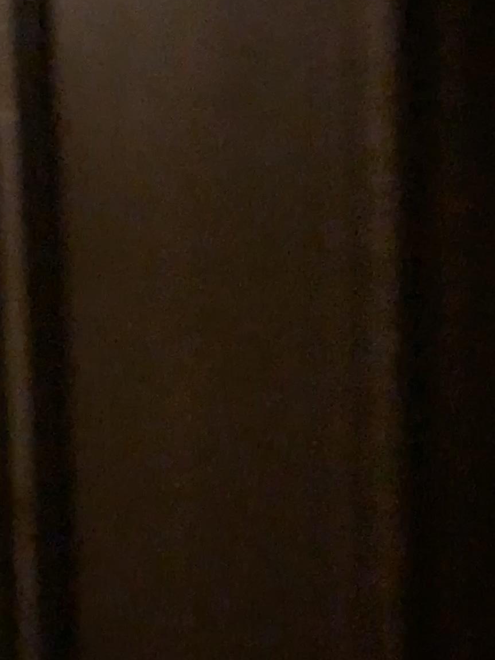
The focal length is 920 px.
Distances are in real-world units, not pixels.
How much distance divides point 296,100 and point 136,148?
17 centimetres

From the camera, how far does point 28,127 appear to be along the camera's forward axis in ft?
2.85

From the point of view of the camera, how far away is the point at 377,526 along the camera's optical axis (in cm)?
60

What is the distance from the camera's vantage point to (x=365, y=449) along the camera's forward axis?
61 cm

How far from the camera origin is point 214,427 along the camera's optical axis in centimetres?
70

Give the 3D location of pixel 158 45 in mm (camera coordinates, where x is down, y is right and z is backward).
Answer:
(-224, -70, -711)

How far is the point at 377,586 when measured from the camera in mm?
597

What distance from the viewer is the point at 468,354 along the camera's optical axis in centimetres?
55

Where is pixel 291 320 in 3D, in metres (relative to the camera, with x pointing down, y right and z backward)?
(-0.01, 0.03, -0.65)

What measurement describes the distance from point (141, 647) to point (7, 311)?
33 cm

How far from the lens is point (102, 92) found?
2.53ft

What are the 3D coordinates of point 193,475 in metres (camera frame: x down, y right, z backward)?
(0.12, -0.04, -0.75)

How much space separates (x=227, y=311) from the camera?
0.67 m

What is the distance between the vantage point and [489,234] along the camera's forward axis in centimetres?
52
